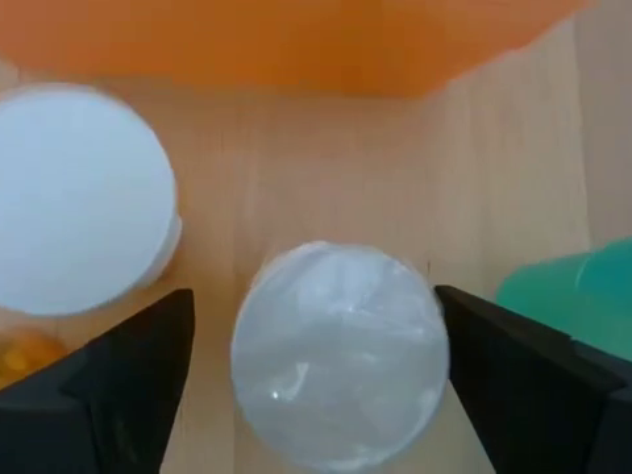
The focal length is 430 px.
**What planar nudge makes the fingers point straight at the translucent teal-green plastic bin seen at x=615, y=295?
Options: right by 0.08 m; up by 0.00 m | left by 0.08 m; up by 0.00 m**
right by 0.08 m; up by 0.00 m

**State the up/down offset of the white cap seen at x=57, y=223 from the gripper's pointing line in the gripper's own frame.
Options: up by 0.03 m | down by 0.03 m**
up by 0.03 m

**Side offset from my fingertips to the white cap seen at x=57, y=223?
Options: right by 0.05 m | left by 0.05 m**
left by 0.05 m

